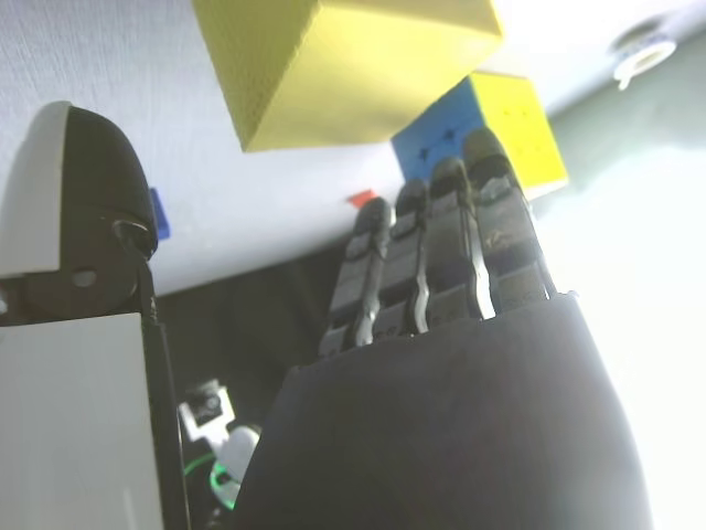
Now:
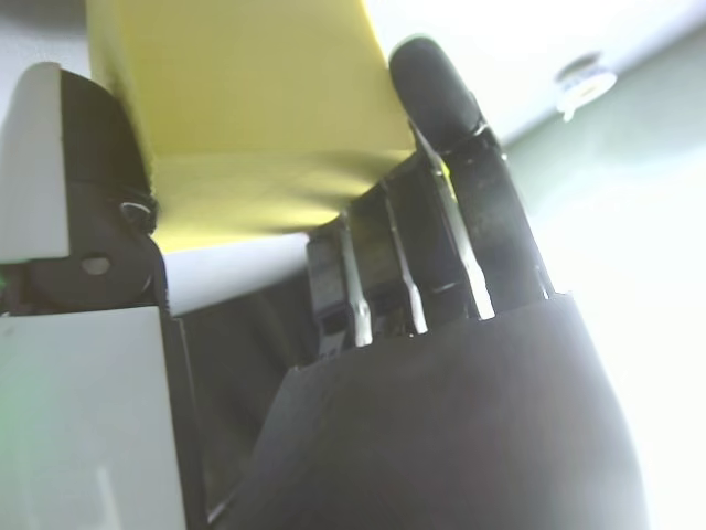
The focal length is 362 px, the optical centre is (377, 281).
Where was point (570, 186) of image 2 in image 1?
[620, 157]
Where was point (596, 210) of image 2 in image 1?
[645, 182]
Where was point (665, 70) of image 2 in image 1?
out of view
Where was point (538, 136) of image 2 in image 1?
[590, 105]
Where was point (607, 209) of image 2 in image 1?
[656, 181]
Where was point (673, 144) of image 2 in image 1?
out of view
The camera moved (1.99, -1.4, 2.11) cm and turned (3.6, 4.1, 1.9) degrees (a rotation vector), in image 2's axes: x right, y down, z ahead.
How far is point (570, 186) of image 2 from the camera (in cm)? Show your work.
Same point in image 1: (620, 157)
Lens distortion: small
Without the rotation = (620, 157) rotated by (-3.6, -4.1, -1.9) degrees = (576, 180)
Shift in x = 576 − 570 = 6 px, too small to triangulate
Depth by eye ≈ 39.9 cm
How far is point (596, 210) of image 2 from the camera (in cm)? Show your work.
Same point in image 1: (645, 182)
Lens distortion: small
Without the rotation = (645, 182) rotated by (-3.6, -4.1, -1.9) degrees = (600, 202)
Shift in y = 202 − 210 = -8 px, too small to triangulate
Depth by eye ≈ 39.0 cm
